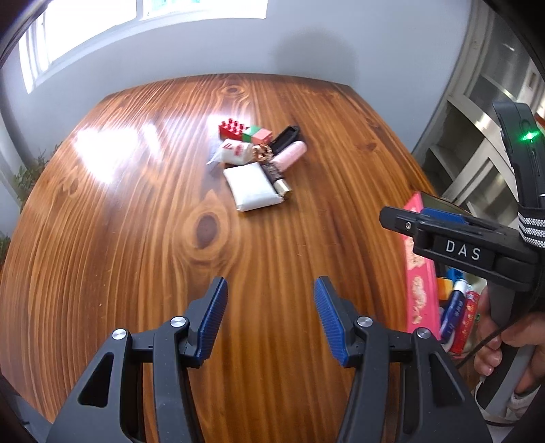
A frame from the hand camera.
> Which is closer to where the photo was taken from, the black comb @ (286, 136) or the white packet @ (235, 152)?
The white packet.
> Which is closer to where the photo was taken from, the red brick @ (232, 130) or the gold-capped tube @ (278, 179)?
The gold-capped tube.
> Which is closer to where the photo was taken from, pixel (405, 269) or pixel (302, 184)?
Pixel (405, 269).
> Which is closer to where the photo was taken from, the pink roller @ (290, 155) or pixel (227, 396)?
Pixel (227, 396).
